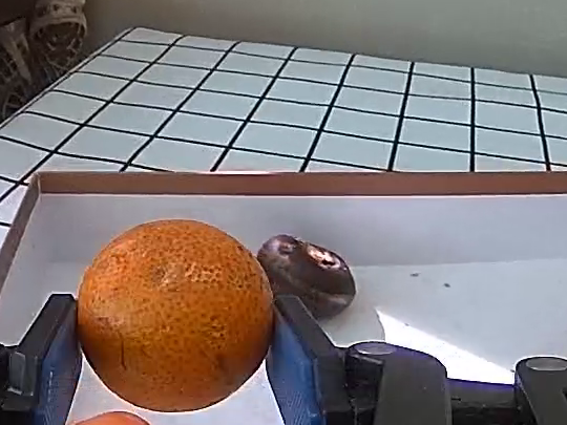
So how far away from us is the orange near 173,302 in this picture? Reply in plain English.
0.133 m from the camera.

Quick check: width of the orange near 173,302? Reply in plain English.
Probably around 0.035 m.

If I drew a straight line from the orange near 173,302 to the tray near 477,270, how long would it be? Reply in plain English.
0.241 m or so.

